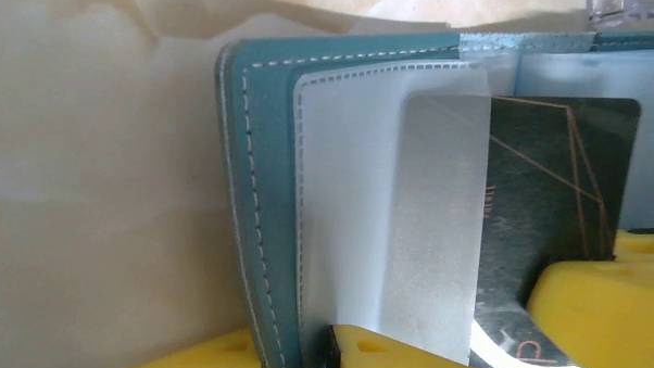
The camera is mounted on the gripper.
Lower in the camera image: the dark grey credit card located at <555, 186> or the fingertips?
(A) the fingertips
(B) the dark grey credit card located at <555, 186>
A
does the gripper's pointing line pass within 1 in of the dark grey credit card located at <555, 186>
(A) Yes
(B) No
B
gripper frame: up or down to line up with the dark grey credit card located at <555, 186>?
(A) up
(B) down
A
